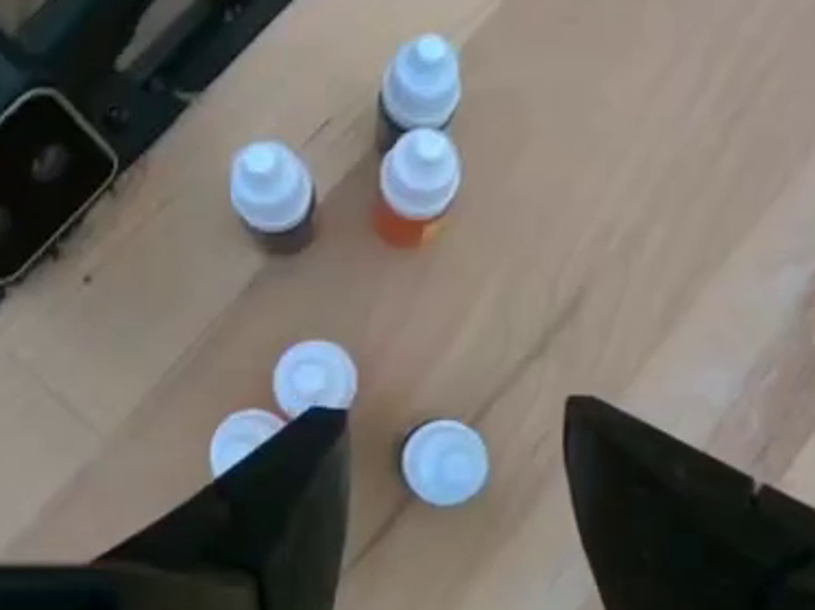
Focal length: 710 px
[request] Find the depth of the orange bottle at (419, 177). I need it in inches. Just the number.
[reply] 5.8
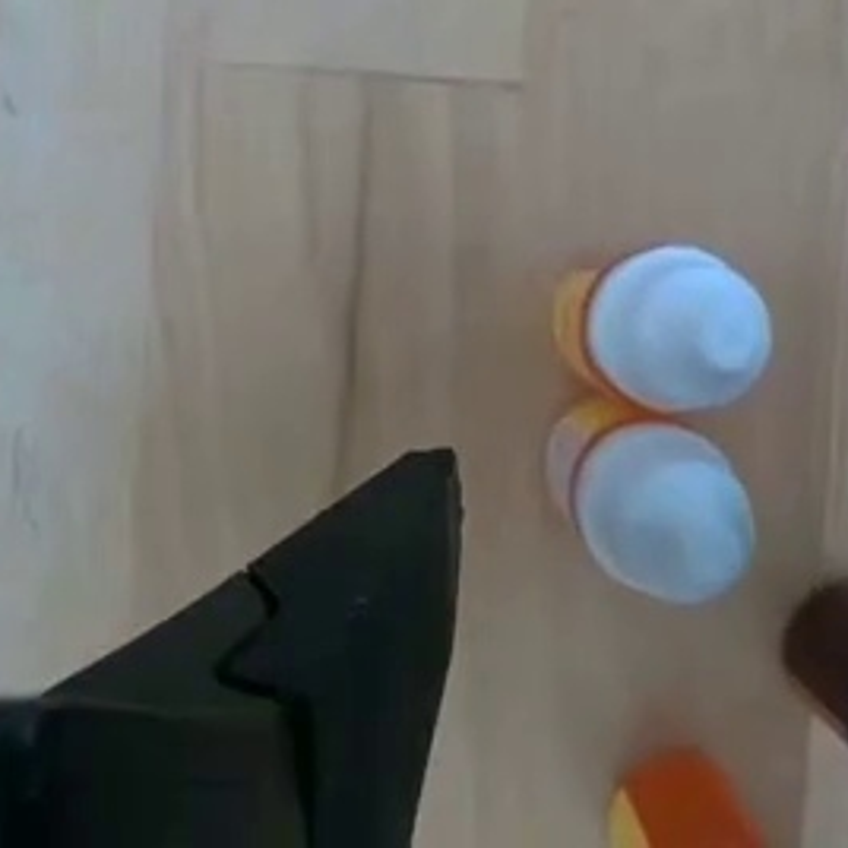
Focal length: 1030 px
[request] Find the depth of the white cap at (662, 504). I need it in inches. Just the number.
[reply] 4.0
